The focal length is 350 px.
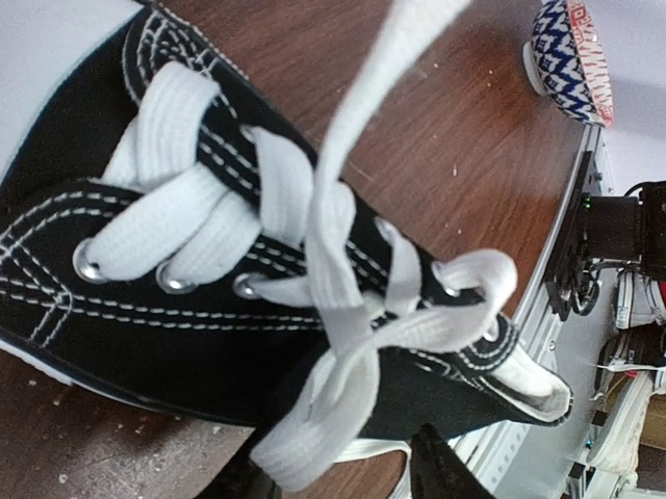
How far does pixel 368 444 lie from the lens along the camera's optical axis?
13.8 centimetres

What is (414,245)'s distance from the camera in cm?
7.3

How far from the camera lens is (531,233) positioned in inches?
9.26

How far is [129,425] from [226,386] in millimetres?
46

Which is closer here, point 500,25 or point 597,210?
point 500,25

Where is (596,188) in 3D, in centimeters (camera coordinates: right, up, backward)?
(29.5, 8.3, -32.7)

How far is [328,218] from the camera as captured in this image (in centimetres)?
6.3

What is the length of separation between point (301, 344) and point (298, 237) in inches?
1.34

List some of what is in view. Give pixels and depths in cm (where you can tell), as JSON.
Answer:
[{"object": "black sneaker", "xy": [157, 333], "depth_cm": 6.8}, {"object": "crossed laces", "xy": [350, 312]}]

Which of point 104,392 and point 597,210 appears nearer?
point 104,392

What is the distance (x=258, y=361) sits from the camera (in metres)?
0.082

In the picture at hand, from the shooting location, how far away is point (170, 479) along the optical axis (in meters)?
0.097

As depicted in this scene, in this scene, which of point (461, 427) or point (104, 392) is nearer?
point (104, 392)

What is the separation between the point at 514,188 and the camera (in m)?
0.215

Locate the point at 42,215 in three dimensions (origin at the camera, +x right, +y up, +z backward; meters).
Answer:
(-0.051, 0.008, -0.044)

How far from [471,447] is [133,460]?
0.212 metres

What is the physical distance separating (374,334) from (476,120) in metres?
0.172

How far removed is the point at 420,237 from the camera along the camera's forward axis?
160 mm
